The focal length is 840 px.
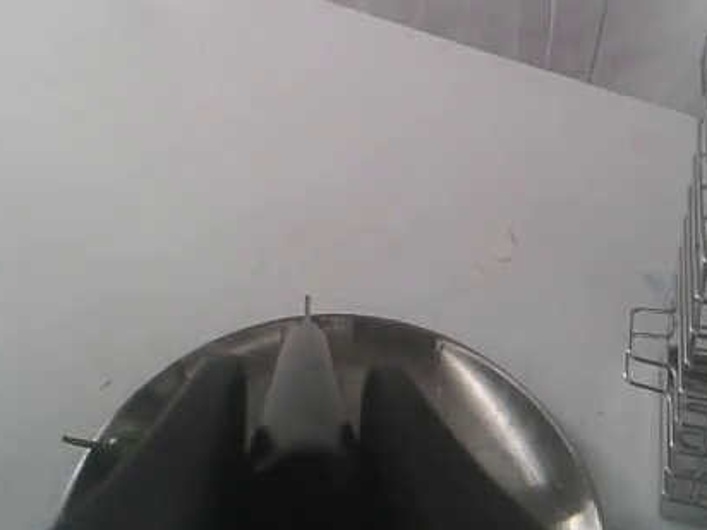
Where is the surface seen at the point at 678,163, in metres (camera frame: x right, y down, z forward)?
(0.232, -0.073, 0.621)

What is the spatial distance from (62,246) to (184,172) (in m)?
0.11

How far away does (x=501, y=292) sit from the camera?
542 millimetres

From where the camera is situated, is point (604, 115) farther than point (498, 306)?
Yes

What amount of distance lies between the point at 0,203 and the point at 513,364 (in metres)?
0.40

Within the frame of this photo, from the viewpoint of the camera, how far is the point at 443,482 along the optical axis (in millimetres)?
87

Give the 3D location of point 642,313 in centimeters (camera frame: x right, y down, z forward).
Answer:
(17.1, 2.8, 52.1)

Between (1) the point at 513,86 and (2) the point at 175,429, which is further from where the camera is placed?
(1) the point at 513,86

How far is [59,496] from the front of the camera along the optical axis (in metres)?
0.45

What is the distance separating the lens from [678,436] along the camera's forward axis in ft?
1.49

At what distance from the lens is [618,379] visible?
1.603ft

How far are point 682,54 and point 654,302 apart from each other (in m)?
0.31

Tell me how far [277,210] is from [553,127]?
0.23m

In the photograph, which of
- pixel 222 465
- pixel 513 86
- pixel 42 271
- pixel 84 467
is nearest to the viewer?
pixel 222 465

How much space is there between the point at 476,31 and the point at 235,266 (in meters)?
0.43

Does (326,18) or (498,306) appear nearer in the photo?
(498,306)

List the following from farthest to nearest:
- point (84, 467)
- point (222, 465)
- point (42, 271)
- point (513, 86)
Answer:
1. point (513, 86)
2. point (42, 271)
3. point (84, 467)
4. point (222, 465)

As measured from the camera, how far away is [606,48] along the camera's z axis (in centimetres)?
77.9

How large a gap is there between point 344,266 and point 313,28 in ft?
1.12

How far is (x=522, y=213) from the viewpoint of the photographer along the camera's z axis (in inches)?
23.36

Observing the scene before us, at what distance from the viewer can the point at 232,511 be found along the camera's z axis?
3.91 inches

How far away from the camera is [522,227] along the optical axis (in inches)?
22.97

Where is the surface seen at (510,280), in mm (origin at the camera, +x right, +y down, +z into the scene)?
(100, 9, 549)
